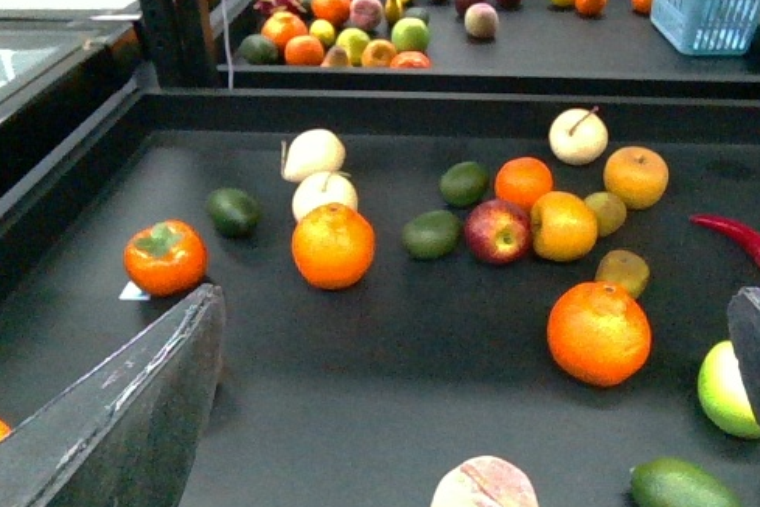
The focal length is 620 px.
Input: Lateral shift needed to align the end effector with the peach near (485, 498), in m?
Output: Right by 0.039 meters
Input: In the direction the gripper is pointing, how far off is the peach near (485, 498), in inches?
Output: 7.8 inches
